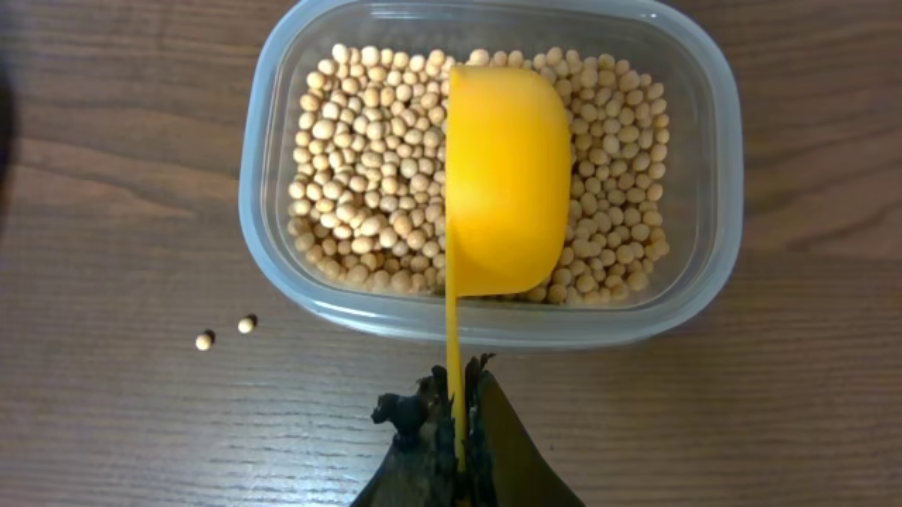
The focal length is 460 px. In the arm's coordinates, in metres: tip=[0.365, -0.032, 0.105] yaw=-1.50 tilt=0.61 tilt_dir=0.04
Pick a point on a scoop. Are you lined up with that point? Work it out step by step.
Scoop: at (509, 131)
Spot straight below the gripper: (442, 373)
Gap right in the image ≈ 0.018 m
Gap up in the image ≈ 0.075 m
Image right, in the arm's axes = (cos(yaw), sin(yaw)) = (cos(-1.50), sin(-1.50)) = (0.071, -0.997)
Image up, in the arm's axes = (-sin(yaw), cos(yaw)) = (0.997, 0.071)
Move = gap right × image right + gap up × image up = 0.018 × (0.071, -0.997) + 0.075 × (0.997, 0.071) = (0.076, -0.013) m
Goal = tip + move = (0.365, -0.032) + (0.076, -0.013) = (0.441, -0.045) m
Length of the move = √(0.076² + (-0.013)²) = 0.077 m
Lined up (within 0.02 m)? 0.077 ≥ 0.02, so no
